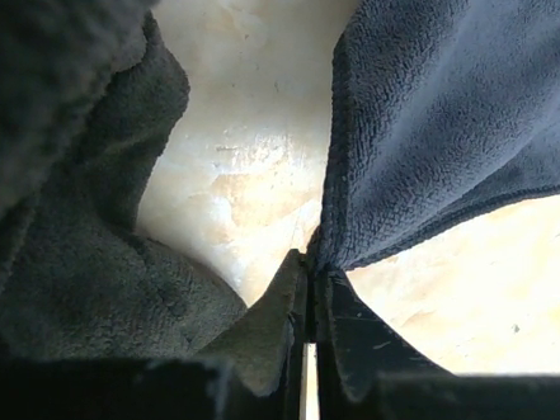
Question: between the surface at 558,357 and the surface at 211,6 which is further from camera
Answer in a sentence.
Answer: Ranking the surface at 558,357 and the surface at 211,6 by depth, the farther comes out as the surface at 558,357.

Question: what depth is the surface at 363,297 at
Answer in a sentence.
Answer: The surface at 363,297 is at a depth of 10.5 in.

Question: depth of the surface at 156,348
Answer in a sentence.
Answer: The picture puts the surface at 156,348 at a depth of 6.3 in.

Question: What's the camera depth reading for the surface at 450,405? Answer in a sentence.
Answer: The range from the camera to the surface at 450,405 is 1.3 in.

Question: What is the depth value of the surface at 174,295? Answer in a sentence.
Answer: In this image, the depth of the surface at 174,295 is roughly 6.8 in.

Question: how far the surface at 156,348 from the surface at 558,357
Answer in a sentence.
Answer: The segment joining the surface at 156,348 and the surface at 558,357 has a length of 12.2 in.

